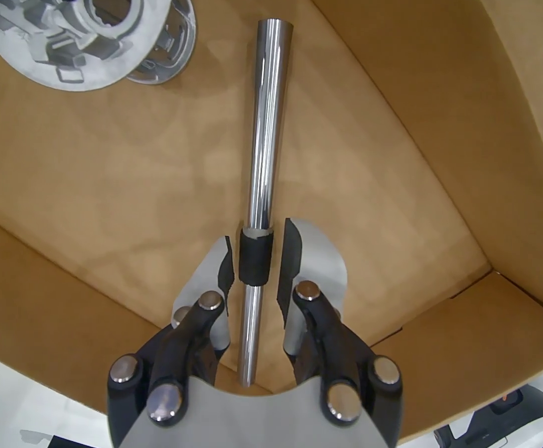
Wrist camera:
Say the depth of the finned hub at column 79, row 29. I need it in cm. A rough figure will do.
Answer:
6 cm
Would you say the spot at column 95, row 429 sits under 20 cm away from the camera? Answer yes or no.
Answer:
no
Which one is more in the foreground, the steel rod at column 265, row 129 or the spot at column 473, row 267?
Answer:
the steel rod at column 265, row 129
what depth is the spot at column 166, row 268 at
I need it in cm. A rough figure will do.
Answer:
16 cm
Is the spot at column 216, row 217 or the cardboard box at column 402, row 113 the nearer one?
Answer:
the cardboard box at column 402, row 113
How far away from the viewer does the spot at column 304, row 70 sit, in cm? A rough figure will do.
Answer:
11 cm
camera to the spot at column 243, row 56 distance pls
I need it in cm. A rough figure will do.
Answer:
11 cm
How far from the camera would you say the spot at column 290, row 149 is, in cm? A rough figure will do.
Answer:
13 cm
